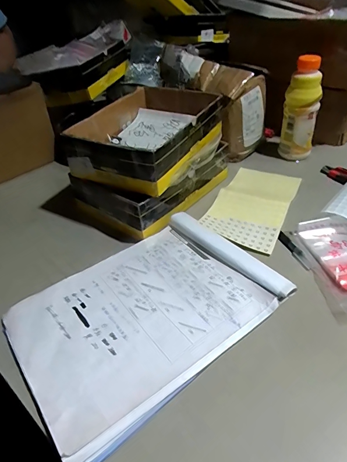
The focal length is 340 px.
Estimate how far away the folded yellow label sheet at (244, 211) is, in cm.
60.4
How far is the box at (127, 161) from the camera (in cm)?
60.1
